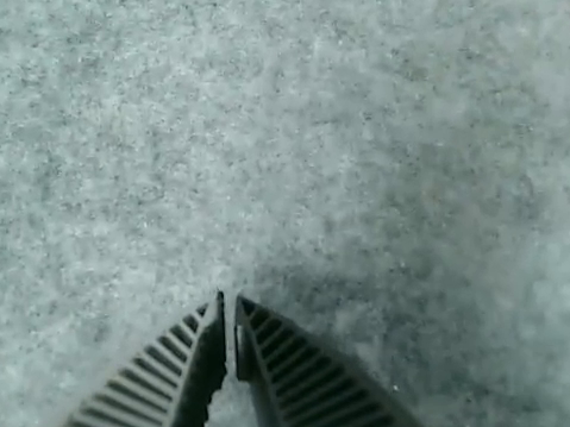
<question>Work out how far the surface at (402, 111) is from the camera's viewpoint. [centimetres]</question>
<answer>~17.4 centimetres</answer>
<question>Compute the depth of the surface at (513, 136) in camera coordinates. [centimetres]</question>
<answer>~17.1 centimetres</answer>
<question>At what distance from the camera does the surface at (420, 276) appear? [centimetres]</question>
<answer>~15.8 centimetres</answer>
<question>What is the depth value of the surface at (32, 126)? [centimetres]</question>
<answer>~17.3 centimetres</answer>
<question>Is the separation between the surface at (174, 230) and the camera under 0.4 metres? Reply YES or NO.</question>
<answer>YES</answer>
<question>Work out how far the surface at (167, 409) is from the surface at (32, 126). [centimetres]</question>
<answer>~12.0 centimetres</answer>
